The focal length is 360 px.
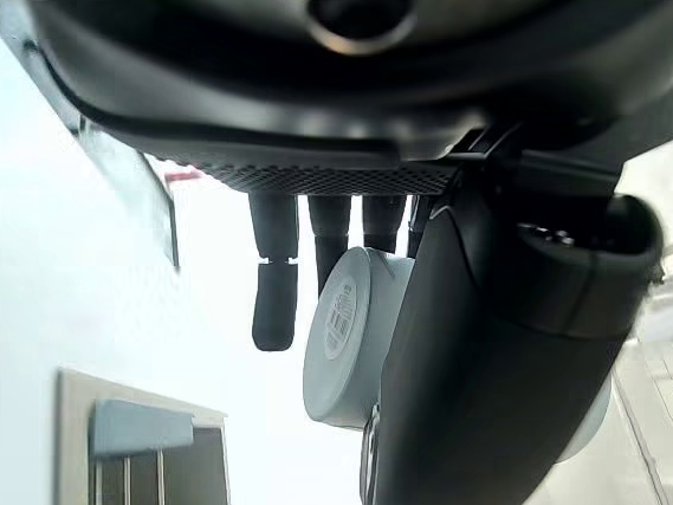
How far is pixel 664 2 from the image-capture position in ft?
0.122

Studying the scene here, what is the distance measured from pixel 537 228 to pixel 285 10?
44 millimetres

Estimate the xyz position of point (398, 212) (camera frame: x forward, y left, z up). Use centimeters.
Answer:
(15.0, -2.6, 1.7)

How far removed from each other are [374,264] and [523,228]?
0.070 metres

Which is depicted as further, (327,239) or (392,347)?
(327,239)

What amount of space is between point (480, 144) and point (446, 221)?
0.013m

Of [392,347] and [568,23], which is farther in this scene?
[392,347]

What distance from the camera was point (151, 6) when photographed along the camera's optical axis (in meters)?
0.044

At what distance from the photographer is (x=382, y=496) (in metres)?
0.072

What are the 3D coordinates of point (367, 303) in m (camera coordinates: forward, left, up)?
(0.108, -0.010, -0.016)

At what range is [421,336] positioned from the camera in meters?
0.062

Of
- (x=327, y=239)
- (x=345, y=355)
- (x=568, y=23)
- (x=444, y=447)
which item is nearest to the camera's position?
(x=568, y=23)

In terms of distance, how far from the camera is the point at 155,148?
6.4 cm

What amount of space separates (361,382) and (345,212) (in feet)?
0.231

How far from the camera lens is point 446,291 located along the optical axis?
57mm

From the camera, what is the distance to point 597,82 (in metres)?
0.045

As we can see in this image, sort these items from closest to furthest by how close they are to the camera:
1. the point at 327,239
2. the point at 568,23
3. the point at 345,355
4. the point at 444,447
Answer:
the point at 568,23 → the point at 444,447 → the point at 345,355 → the point at 327,239

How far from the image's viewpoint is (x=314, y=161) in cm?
6.6

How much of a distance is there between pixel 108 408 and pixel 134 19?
22.8 centimetres

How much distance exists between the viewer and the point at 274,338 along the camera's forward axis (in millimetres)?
152

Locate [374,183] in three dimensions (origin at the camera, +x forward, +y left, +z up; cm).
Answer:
(9.5, -1.0, 1.8)

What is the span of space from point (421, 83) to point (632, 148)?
3.2 cm

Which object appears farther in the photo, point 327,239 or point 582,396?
point 327,239
